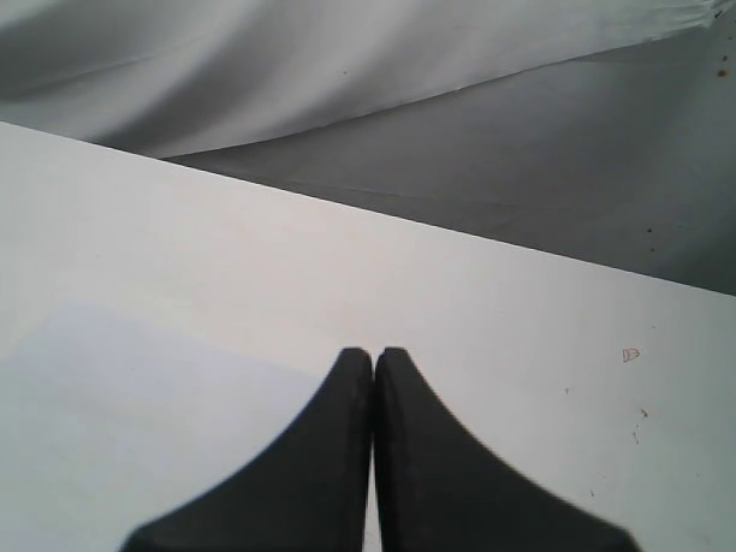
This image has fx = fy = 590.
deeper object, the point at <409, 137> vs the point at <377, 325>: The point at <409, 137>.
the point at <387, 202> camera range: 1.105 meters.
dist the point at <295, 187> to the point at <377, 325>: 0.625 meters.
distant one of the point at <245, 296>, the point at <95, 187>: The point at <95, 187>.
